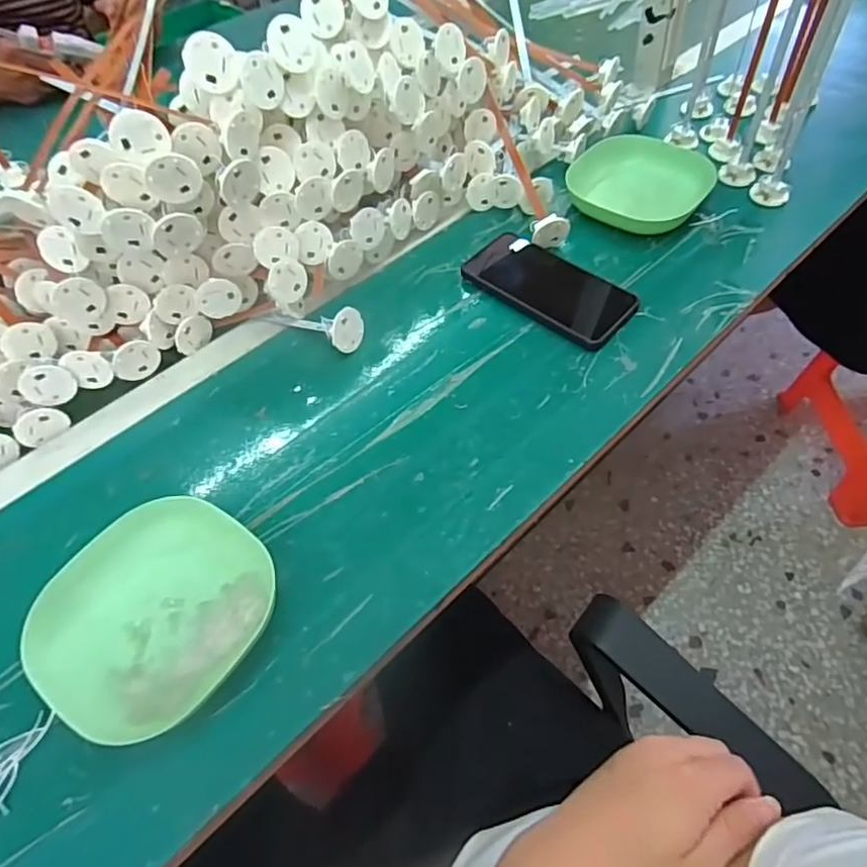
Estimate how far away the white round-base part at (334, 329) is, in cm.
53.5
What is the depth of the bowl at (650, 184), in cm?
62.3
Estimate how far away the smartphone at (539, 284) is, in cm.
54.6
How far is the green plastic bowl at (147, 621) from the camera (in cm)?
37.9
